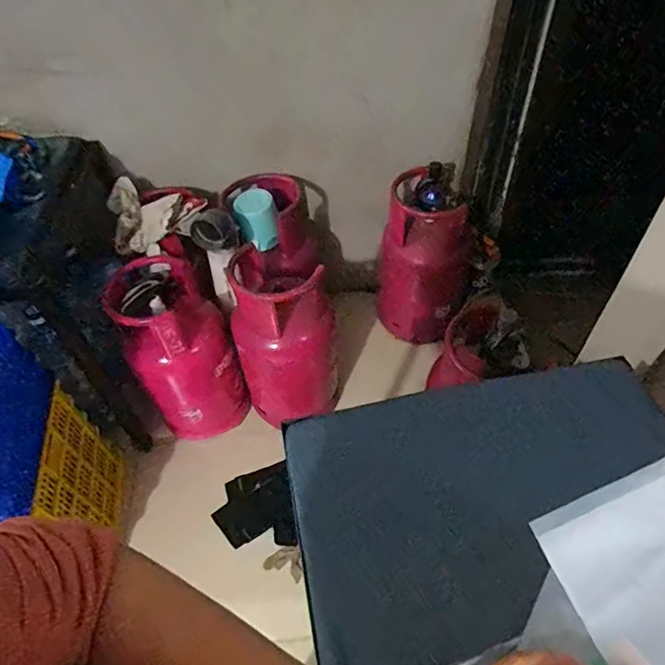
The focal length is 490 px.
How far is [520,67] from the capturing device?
1446mm

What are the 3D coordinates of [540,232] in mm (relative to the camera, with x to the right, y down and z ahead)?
(729, -349, 1727)

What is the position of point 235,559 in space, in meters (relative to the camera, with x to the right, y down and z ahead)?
(-0.279, 0.652, 1.414)

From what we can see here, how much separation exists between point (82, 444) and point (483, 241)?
1422 mm

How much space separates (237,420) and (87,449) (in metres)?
0.451

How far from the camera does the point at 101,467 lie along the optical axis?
4.539 ft

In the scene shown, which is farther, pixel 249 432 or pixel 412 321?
pixel 412 321

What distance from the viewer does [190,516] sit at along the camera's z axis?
150.7 centimetres

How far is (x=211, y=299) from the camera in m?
1.446

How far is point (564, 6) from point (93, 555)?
5.226ft

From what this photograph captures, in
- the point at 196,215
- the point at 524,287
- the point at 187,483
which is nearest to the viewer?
the point at 196,215

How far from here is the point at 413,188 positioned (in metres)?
1.548

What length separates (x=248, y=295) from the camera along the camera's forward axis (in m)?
1.233

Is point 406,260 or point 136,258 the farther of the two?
point 406,260

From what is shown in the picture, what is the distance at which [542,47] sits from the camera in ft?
4.565

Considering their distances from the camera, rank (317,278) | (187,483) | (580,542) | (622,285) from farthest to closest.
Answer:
(187,483) → (317,278) → (622,285) → (580,542)

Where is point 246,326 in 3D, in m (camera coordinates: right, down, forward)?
(-0.231, -0.017, 1.320)

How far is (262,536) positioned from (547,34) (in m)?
1.630

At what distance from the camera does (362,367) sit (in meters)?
1.904

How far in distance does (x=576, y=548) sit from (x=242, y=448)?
1425 millimetres

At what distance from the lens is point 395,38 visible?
1.482 meters

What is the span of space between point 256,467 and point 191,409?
0.913 ft

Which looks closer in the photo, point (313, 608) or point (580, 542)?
point (580, 542)
